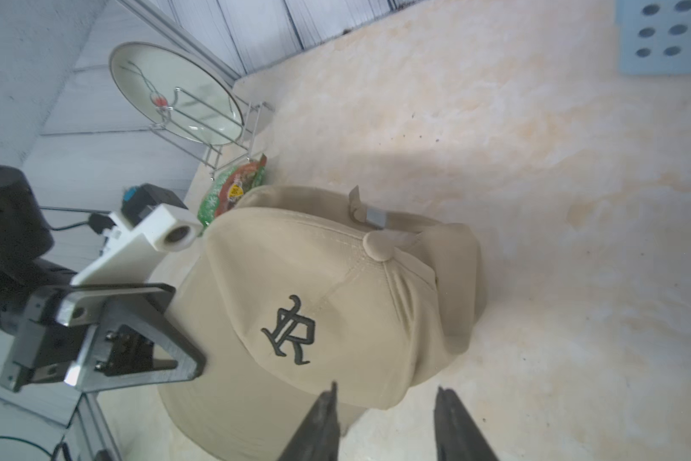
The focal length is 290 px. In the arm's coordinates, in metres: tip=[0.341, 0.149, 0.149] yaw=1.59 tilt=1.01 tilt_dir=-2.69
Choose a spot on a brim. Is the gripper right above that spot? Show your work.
Brim: pixel (239, 411)
Going straight down, the gripper lands at: (495, 383)
Gap right in the image ≈ -0.173 m
Gap up in the image ≈ -0.022 m
Image right, in the arm's axes = (cos(yaw), sin(yaw)) = (cos(1.59), sin(1.59)) = (-0.019, 1.000)
Image up, in the arm's axes = (-sin(yaw), cos(yaw)) = (-1.000, -0.019)
Move = gap right × image right + gap up × image up = -0.173 × (-0.019, 1.000) + (-0.022) × (-1.000, -0.019) = (0.025, -0.173) m
New position = tip + move = (0.341, 0.149) + (0.025, -0.173) = (0.366, -0.024) m
Distance to move = √(0.025² + (-0.173)²) = 0.175 m
Lined up (within 0.02 m)? 0.175 ≥ 0.02, so no
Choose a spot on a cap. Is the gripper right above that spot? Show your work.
Cap: pixel (310, 301)
Going straight down, the gripper lands at: (495, 383)
Gap right in the image ≈ -0.075 m
Gap up in the image ≈ 0.040 m
Image right, in the arm's axes = (cos(yaw), sin(yaw)) = (cos(1.59), sin(1.59)) = (-0.019, 1.000)
Image up, in the arm's axes = (-sin(yaw), cos(yaw)) = (-1.000, -0.019)
Move = gap right × image right + gap up × image up = -0.075 × (-0.019, 1.000) + 0.040 × (-1.000, -0.019) = (-0.039, -0.076) m
New position = tip + move = (0.341, 0.149) + (-0.039, -0.076) = (0.302, 0.073) m
Distance to move = √((-0.039)² + (-0.076)²) = 0.085 m
Lined up (within 0.02 m)? 0.085 ≥ 0.02, so no
